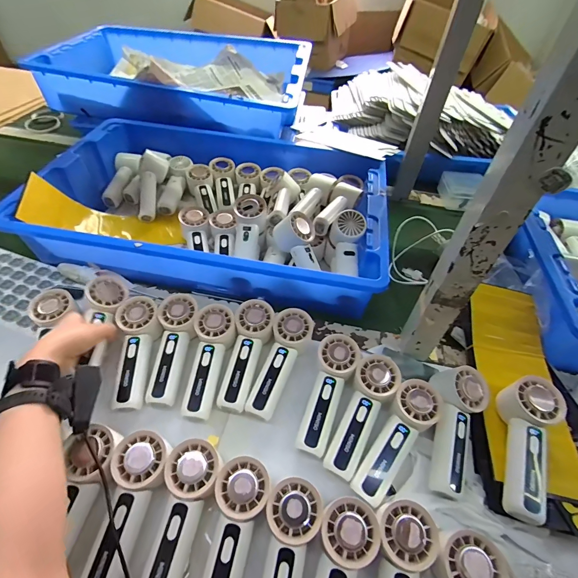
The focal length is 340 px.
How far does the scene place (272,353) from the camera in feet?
1.578

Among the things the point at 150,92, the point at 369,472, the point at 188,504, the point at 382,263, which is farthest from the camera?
the point at 150,92

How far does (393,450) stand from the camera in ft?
1.349

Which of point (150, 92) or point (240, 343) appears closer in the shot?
point (240, 343)

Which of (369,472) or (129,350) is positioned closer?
(369,472)

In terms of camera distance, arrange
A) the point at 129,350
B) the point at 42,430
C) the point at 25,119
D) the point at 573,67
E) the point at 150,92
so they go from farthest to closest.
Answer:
the point at 25,119, the point at 150,92, the point at 129,350, the point at 42,430, the point at 573,67

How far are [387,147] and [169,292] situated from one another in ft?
1.936

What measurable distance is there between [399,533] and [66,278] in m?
0.621

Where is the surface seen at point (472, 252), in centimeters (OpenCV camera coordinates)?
(19.7, -3.9, 36.2)

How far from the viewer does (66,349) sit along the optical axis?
0.395m

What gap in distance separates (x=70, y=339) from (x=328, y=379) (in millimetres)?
324

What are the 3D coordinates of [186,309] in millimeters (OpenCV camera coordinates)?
(-153, 31, 500)

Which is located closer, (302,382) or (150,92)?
(302,382)

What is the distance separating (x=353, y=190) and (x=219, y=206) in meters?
0.286

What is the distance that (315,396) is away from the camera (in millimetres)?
442

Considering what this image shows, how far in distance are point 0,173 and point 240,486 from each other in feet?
3.331

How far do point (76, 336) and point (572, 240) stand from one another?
99.5 centimetres

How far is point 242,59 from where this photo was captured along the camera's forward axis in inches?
41.97

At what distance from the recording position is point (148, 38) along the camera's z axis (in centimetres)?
109.5

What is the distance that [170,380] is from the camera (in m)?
0.453

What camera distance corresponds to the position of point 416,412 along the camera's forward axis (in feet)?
1.408

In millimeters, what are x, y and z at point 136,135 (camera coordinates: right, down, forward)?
(-367, -370, 813)

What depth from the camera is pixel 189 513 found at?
1.160 feet
